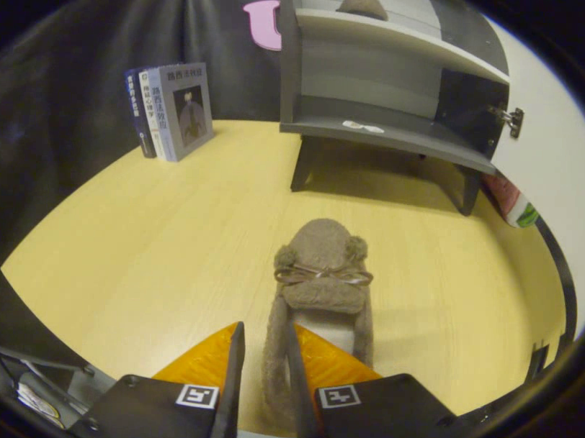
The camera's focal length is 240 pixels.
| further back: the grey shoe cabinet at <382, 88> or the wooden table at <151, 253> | the grey shoe cabinet |
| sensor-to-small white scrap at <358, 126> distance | 12 inches |
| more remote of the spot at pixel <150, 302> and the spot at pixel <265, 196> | the spot at pixel <265, 196> |
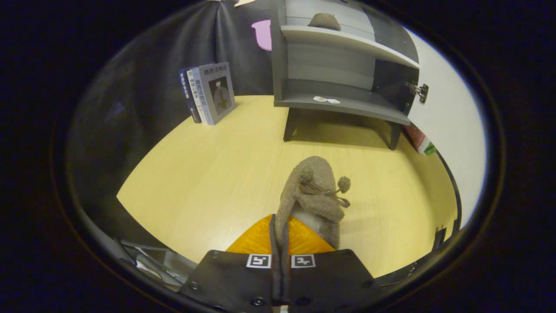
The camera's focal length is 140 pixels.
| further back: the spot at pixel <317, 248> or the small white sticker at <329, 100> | the small white sticker at <329, 100> |
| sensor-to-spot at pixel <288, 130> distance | 14 inches |
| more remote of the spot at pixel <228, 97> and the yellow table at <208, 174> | the spot at pixel <228, 97> |
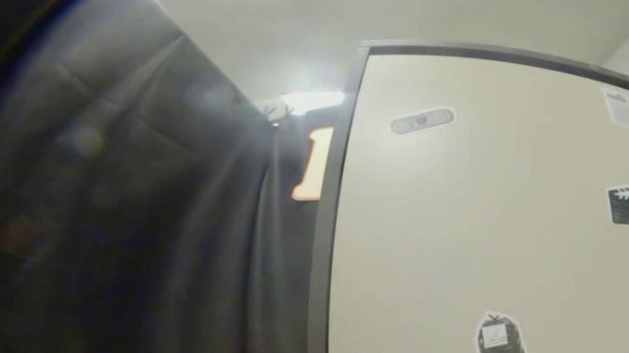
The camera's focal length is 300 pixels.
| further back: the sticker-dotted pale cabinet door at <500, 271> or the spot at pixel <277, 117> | the spot at pixel <277, 117> |
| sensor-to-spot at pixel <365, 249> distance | 8 inches |
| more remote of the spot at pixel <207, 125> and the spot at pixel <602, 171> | the spot at pixel <207, 125> |
